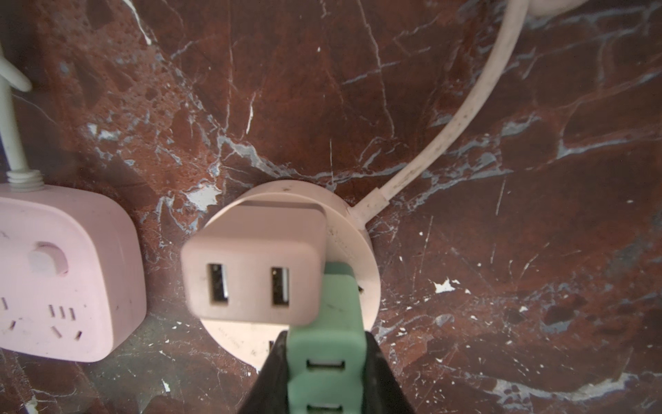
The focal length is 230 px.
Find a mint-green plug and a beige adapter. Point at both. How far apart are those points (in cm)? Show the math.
Mint-green plug: pixel (328, 315), depth ≈ 7.8 cm
Beige adapter: pixel (250, 276), depth ≈ 6.5 cm
Gap in the image plane ≈ 2.7 cm
Depth gap = 7.8 − 6.5 = 1.3 cm
Total distance = √(gap in the image plane² + depth gap²) = √(2.7² + 1.3²) = 3.0 cm
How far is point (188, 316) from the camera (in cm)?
16.7
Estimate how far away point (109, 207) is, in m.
0.137
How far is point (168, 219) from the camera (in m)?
0.147
